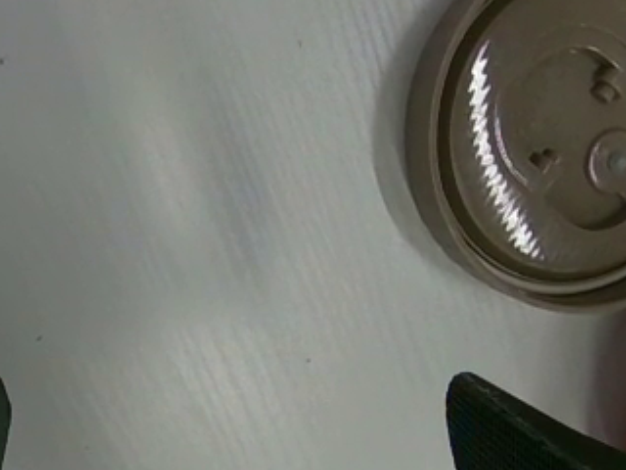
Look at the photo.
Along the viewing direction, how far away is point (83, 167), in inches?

It's roughly 8.5 in from the lens.

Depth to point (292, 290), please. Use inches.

Roughly 9.4 in.

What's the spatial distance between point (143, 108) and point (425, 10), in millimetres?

Approximately 89 mm.

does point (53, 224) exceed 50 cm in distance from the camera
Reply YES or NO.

NO

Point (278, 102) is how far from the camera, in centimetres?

Approximately 22.9 cm.

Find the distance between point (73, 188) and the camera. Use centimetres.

Maybe 21.5 cm.

